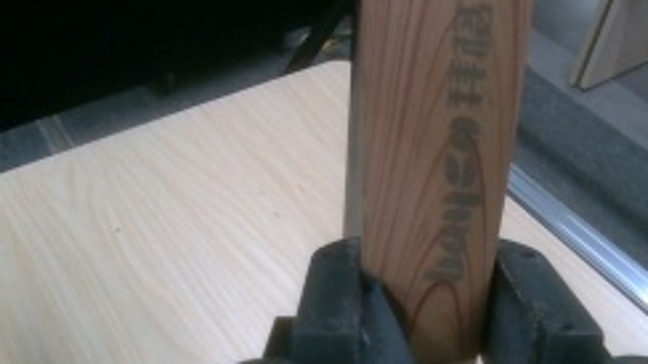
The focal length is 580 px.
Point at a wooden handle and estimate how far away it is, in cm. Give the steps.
Pixel: (447, 99)
Endpoints: (360, 135), (511, 150)
Size in pixels = sqrt((511 - 360)^2 + (150 - 135)^2) = 152 px
Actual size ≈ 2.2 cm
Distance = focal length * actual size / size in pixels = 580 * 2.2 / 152 = 8.4 cm
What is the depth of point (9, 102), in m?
1.210
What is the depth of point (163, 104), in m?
1.530
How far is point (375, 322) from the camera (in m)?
0.086
